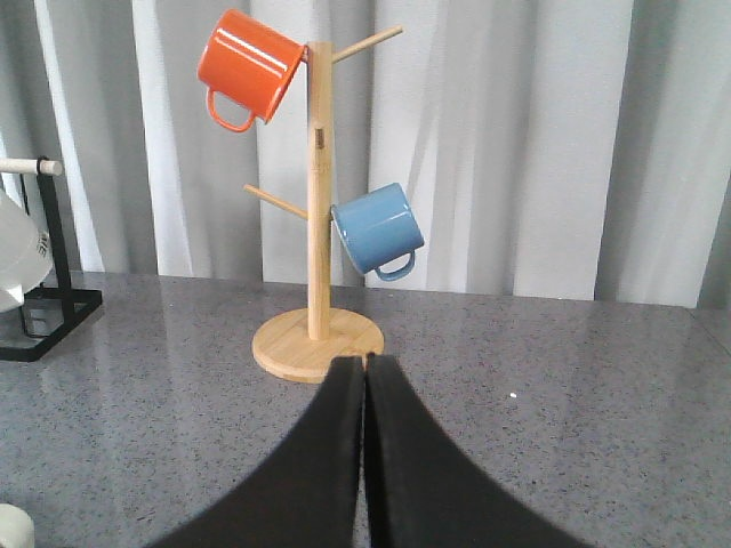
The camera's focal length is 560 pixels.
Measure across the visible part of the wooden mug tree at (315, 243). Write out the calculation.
True size ≈ 29.2 cm
Edges: (307, 382), (327, 42)
Apparent size = √((327 - 307)² + (382 - 42)²) = 341 px
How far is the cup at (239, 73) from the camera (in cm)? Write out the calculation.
True size ≈ 6.8 cm
Edges: (202, 54), (282, 95)
Apparent size = √((282 - 202)² + (95 - 54)²) = 90 px
Depth = focal length × true size / apparent size = 560 × 6.8 / 90 = 42.3 cm
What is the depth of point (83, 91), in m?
0.642
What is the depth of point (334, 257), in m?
0.693
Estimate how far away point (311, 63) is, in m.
0.461
